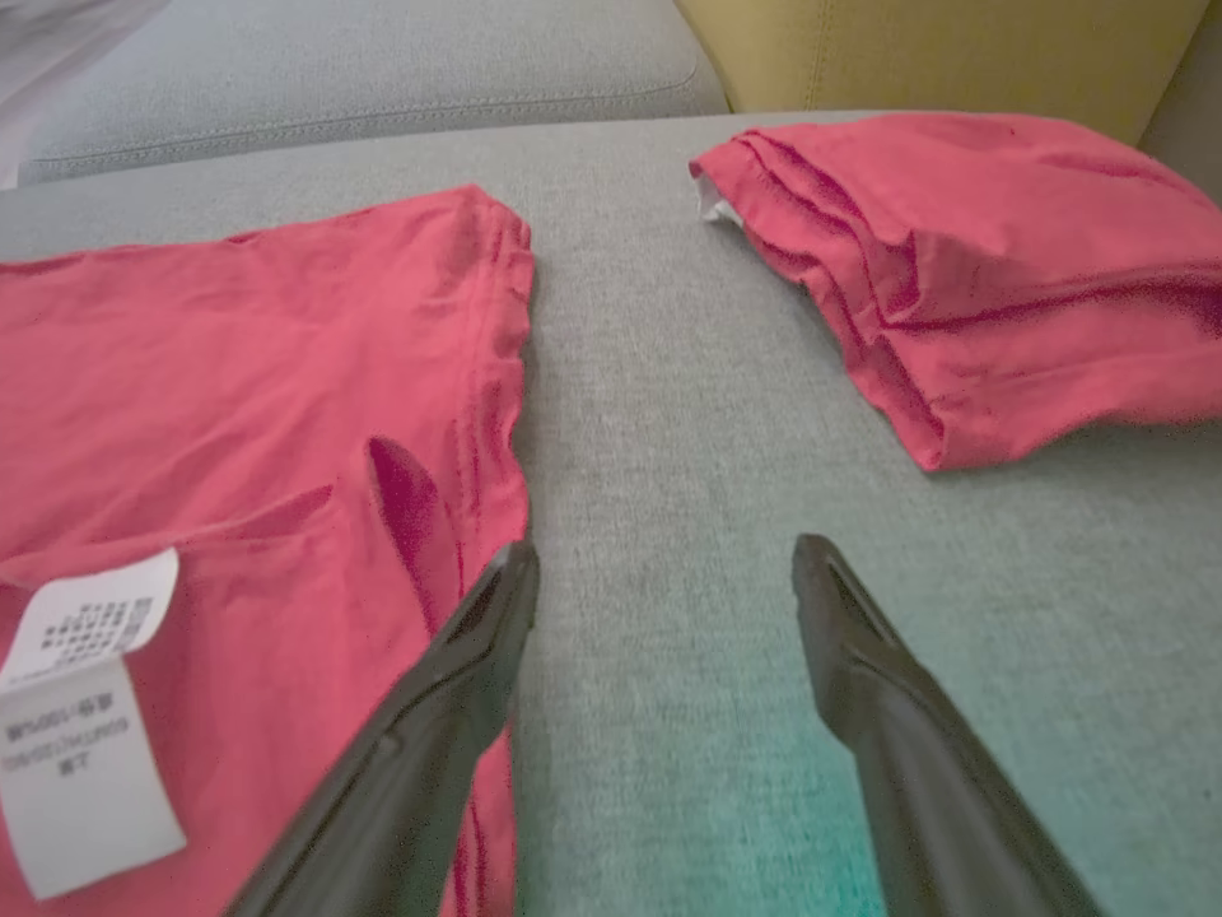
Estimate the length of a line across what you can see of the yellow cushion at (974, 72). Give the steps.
Real span: about 33.0 cm
Edges: (717, 72), (1174, 72)
Span in pixels = 1174 - 717 = 457 px
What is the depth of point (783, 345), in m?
0.182
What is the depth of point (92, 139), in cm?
41.7
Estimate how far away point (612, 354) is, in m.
0.178
